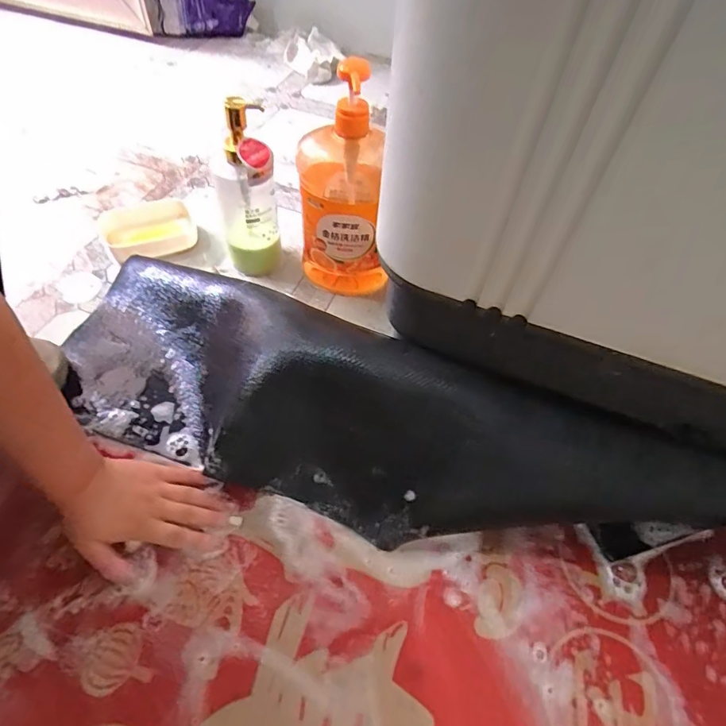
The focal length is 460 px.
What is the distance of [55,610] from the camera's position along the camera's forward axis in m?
0.38

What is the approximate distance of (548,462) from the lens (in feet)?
1.35

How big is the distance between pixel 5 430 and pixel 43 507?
0.449 ft

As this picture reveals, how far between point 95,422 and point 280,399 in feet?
0.67

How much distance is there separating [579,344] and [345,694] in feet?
1.08

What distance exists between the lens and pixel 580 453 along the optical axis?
404 mm

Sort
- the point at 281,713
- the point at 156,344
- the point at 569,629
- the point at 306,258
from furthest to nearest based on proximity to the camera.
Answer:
the point at 306,258 → the point at 156,344 → the point at 569,629 → the point at 281,713

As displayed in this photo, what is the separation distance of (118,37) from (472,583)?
4.269 feet

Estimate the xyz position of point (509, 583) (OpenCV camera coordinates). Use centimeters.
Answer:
(13.2, 19.9, 41.6)

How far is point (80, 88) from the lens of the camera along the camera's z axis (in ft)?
3.64

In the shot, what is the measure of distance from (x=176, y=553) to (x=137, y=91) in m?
1.10

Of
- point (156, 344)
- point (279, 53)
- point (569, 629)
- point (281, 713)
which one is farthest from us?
point (279, 53)

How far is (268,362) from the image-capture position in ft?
1.49

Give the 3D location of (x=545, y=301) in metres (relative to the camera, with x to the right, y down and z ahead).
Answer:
(0.155, -0.052, 0.393)

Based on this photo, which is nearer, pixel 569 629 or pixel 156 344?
pixel 569 629

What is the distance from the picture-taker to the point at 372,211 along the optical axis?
0.53m

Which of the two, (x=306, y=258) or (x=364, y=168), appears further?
(x=306, y=258)

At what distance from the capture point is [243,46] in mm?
1118

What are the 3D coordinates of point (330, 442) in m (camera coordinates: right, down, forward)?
(-0.031, 0.077, 0.447)

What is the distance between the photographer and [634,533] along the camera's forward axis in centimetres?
45.3

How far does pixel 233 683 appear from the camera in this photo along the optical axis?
36.1 cm

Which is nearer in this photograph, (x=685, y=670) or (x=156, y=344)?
(x=685, y=670)

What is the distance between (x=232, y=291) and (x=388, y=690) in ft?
1.40
